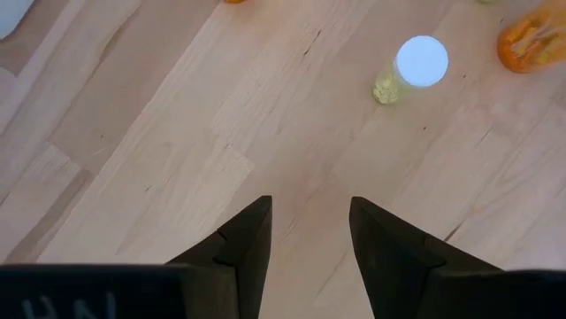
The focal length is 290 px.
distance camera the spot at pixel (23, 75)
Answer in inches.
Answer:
8.6 inches
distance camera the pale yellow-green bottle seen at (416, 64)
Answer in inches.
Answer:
5.8 inches
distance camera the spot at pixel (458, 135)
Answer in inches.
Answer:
8.2 inches
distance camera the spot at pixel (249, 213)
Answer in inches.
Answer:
3.5 inches
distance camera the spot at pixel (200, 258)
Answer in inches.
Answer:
2.4 inches
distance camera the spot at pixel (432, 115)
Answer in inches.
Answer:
8.2 inches
